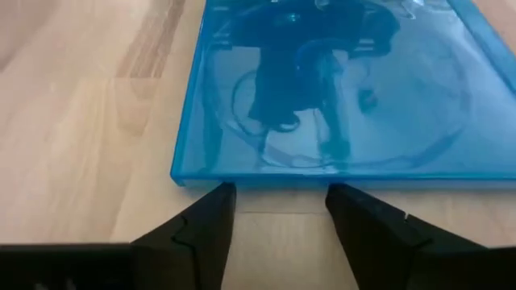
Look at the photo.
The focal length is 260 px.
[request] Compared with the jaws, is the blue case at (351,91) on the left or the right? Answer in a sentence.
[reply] Relative to my fingers, the blue case is on my right.
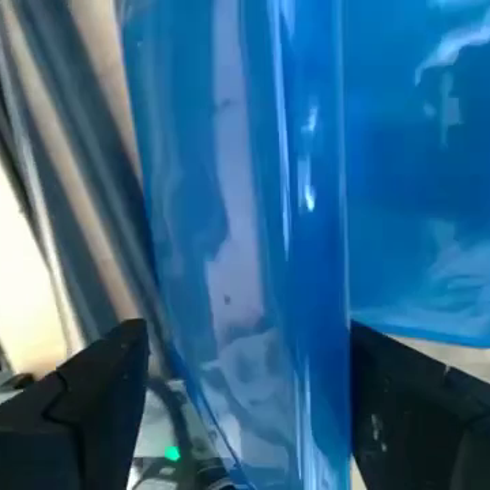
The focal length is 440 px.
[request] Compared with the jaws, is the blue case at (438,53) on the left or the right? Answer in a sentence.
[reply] Relative to my fingers, the blue case at (438,53) is on my right.
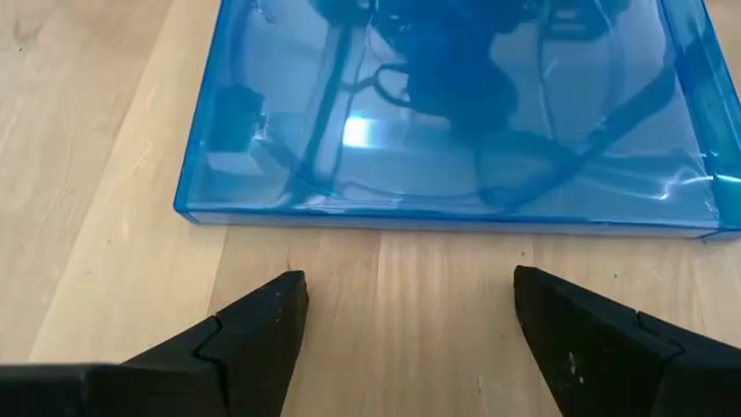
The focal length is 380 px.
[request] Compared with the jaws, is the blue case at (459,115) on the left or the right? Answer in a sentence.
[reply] Relative to my fingers, the blue case is on my right.
